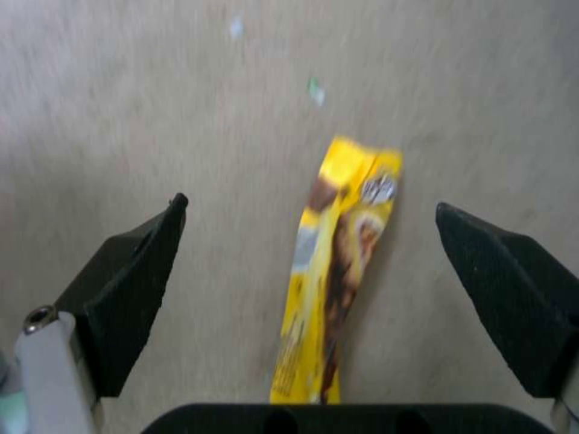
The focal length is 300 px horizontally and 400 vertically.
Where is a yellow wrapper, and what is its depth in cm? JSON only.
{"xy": [347, 213], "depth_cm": 19.2}
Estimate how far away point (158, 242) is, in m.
0.099
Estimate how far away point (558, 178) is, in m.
0.212
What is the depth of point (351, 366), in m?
0.188
